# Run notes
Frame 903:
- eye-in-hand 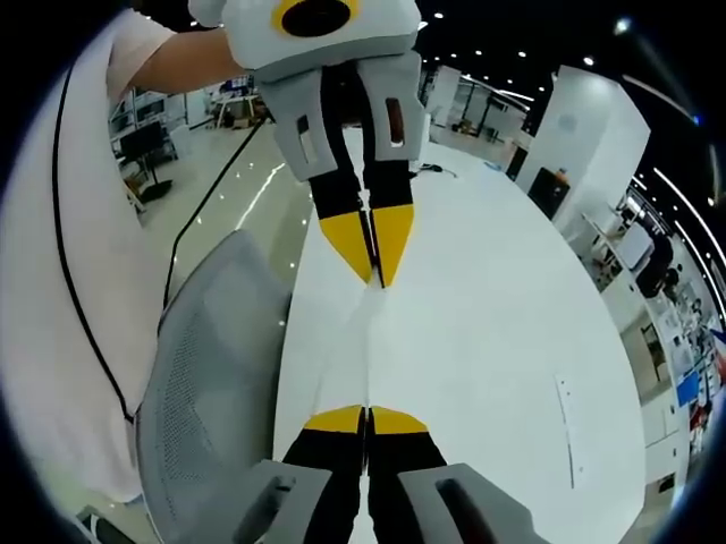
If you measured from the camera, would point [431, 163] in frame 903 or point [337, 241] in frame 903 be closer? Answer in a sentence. That would be point [337, 241] in frame 903.
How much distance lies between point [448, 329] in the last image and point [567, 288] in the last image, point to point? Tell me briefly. roughly 58.2 cm
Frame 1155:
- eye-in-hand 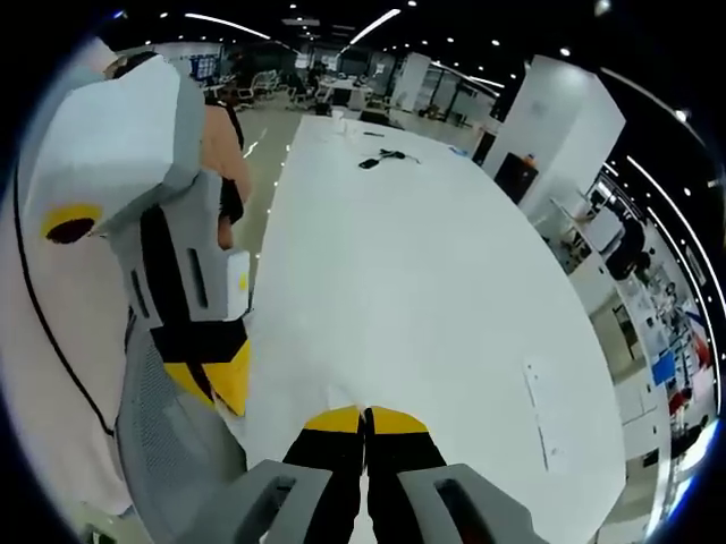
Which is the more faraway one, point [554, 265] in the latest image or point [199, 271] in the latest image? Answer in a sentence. It's point [554, 265] in the latest image.
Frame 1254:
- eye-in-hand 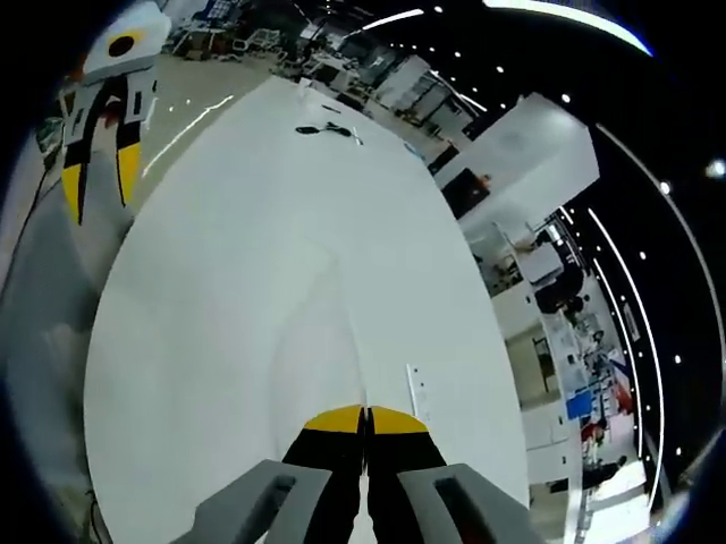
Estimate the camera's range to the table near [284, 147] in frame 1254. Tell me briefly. Somewhere near 58.9 cm.
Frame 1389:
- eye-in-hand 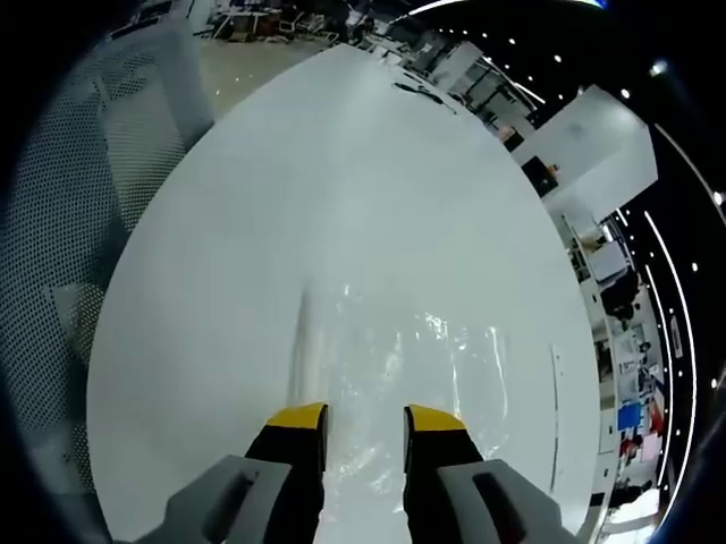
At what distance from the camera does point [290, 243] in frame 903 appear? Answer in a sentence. Point [290, 243] in frame 903 sits about 197.4 cm away.
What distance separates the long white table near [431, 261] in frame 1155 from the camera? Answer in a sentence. I'd estimate 58.0 cm.
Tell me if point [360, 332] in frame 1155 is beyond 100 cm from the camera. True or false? false
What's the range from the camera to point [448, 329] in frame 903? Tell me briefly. Around 43.9 cm.
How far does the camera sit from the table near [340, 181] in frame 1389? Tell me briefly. 22.6 cm, roughly.
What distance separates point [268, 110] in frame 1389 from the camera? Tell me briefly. About 22.8 cm from the camera.
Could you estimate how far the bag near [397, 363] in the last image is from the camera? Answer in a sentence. The bag near [397, 363] in the last image sits about 17.5 cm away.
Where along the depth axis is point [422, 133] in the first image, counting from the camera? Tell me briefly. Looks like 9.3 cm.
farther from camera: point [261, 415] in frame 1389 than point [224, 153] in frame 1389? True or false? false
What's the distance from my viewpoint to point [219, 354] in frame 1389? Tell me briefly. Estimated at 12.1 cm.
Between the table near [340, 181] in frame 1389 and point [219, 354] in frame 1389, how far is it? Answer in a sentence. The distance is about 19.3 cm.
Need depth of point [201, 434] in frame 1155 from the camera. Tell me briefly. 21.3 cm from the camera.
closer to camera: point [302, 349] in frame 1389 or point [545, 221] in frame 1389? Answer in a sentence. It's point [302, 349] in frame 1389.
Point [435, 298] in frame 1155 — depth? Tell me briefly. Around 50.8 cm.
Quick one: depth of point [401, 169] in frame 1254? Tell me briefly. Estimated at 105.9 cm.
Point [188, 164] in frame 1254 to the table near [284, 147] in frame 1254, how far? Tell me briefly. Straight line: 30.6 cm.
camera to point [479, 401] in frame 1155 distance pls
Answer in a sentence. Its depth is about 38.2 cm.
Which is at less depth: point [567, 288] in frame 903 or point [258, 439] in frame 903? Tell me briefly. Going with point [258, 439] in frame 903.
